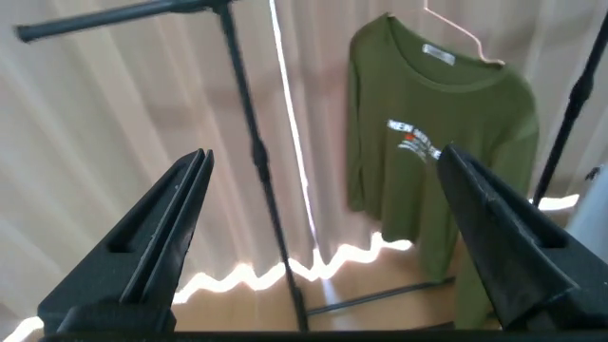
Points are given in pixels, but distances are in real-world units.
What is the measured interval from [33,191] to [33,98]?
1.007 feet

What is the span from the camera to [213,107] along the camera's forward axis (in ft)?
2.605

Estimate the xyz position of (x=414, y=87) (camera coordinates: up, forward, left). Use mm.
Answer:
(127, 466, -174)

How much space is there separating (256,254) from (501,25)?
1.030 metres

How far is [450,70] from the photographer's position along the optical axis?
0.429 m

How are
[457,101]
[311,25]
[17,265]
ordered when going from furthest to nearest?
[17,265], [311,25], [457,101]

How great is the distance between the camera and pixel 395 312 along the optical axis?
108.6 centimetres

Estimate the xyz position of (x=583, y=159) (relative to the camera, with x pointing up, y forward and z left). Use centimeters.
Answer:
(4.4, 109.6, -102.3)

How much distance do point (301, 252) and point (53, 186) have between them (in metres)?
0.804

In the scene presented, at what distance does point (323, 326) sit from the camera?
1.068 metres

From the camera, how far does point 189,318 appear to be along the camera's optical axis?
46.52 inches

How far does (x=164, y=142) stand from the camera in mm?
838

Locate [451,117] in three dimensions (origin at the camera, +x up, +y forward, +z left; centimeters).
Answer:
(8.1, 45.8, -22.7)

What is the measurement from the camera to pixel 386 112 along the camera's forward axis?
523 millimetres

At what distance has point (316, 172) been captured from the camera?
0.951m

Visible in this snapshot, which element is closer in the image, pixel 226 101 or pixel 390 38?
pixel 390 38

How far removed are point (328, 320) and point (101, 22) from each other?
105.2cm

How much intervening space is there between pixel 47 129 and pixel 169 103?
1.041ft

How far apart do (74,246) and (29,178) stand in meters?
0.298

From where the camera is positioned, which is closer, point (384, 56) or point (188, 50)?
point (384, 56)

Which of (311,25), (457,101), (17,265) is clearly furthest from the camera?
(17,265)

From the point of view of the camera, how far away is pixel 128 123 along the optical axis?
0.790 meters

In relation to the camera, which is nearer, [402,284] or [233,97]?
[233,97]
